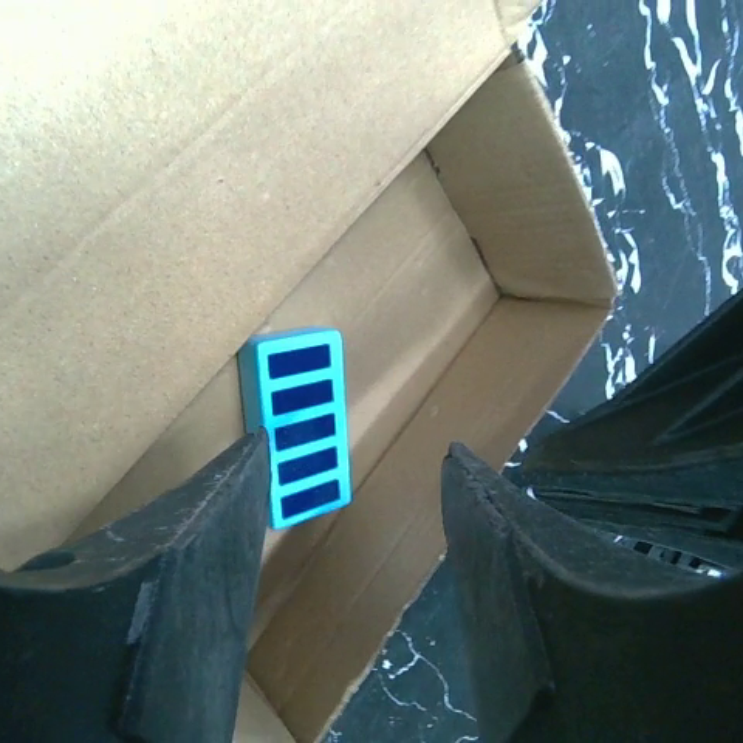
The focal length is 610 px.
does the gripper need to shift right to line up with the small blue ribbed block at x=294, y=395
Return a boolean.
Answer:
False
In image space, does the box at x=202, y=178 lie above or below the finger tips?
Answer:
Above
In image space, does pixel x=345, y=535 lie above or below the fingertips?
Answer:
Below
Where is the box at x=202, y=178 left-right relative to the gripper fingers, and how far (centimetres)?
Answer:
left: 2.8
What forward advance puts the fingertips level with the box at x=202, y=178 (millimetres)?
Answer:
18
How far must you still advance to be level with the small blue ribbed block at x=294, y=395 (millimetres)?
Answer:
29
